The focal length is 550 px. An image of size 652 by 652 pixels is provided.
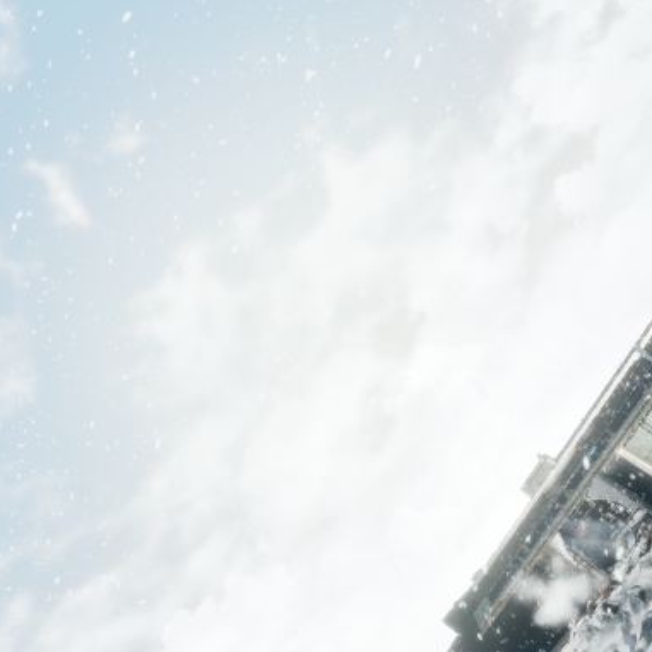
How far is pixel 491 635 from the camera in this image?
2600 cm

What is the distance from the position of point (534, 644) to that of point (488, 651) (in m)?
2.46

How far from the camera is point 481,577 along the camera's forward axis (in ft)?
96.6

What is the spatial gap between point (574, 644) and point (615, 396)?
1119 cm

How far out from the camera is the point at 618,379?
2569cm

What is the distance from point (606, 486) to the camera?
22.9 metres

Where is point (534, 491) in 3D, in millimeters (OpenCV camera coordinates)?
(12153, 9639, 30391)

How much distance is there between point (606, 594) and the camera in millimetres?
21689

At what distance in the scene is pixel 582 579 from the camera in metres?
23.5

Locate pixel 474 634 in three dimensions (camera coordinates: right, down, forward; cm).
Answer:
(781, 1597, 2705)

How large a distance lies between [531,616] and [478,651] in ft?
11.8

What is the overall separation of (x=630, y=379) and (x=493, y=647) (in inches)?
582

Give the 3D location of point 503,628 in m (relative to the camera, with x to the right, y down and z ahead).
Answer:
(8.85, 14.94, 25.67)

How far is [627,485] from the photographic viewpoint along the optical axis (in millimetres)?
22839

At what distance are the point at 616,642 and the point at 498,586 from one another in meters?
14.9

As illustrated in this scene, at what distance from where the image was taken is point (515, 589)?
83.2 ft

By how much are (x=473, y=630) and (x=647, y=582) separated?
11554mm

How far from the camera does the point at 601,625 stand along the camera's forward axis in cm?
1974
